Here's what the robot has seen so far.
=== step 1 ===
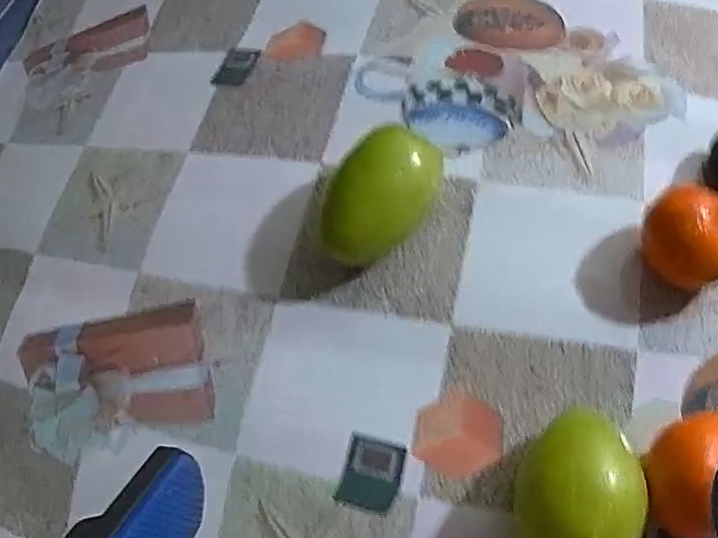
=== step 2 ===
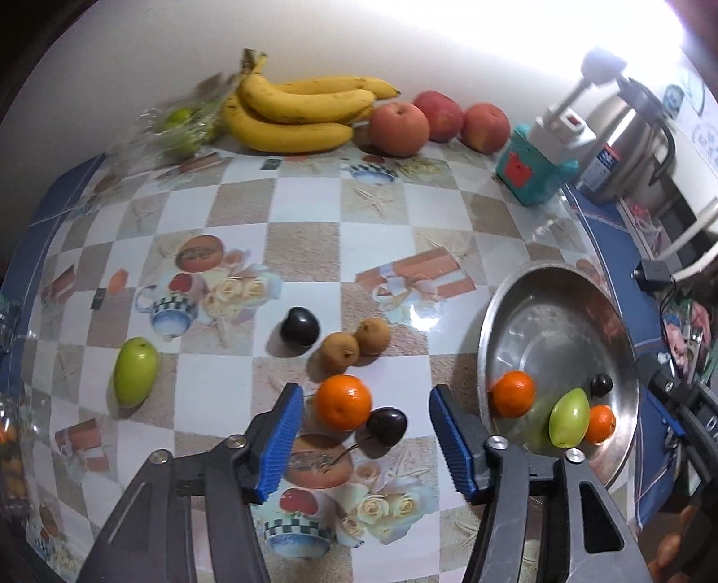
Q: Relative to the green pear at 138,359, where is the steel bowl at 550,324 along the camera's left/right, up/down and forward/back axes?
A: right by 35.1 cm, then up by 2.3 cm, then forward by 8.0 cm
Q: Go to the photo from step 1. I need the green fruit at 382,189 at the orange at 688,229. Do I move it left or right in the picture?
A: right
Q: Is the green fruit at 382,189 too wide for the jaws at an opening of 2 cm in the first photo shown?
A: yes
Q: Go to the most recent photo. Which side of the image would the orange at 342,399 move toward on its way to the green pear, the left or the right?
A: left
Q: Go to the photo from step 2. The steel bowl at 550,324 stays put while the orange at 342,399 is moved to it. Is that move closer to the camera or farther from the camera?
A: farther
